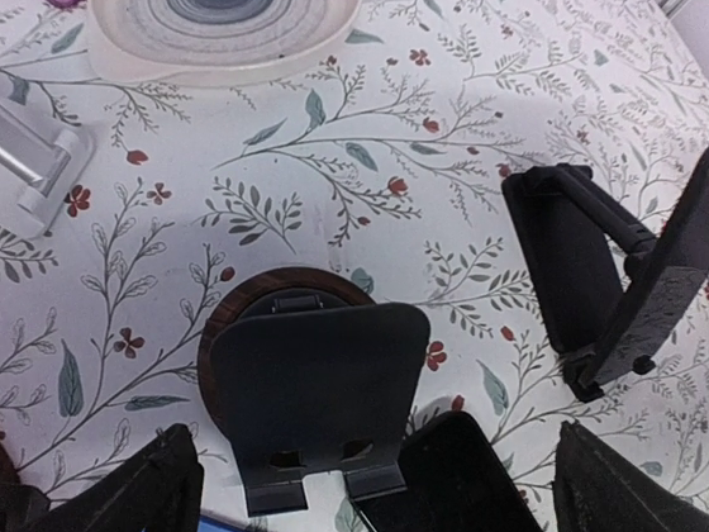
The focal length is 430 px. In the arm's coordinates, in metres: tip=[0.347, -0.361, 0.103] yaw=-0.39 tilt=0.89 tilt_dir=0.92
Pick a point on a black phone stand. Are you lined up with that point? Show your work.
Black phone stand: pixel (550, 200)
Going straight down, the gripper lands at: (328, 438)
Gap right in the picture ≈ 0.144 m
Gap up in the picture ≈ 0.135 m
Picture right, in the arm's axes = (cos(yaw), sin(yaw)) = (cos(-0.39), sin(-0.39)) = (0.925, -0.380)
Picture up, in the arm's axes = (-sin(yaw), cos(yaw)) = (0.380, 0.925)
Move = gap right * picture right + gap up * picture up = 0.144 * (0.925, -0.380) + 0.135 * (0.380, 0.925) = (0.184, 0.070) m
Target = tip + move = (0.347, -0.361) + (0.184, 0.070) = (0.531, -0.291) m
Length of the move = sqrt(0.184^2 + 0.070^2) = 0.197 m
Lined up (within 0.02 m)? 0.197 >= 0.02, so no
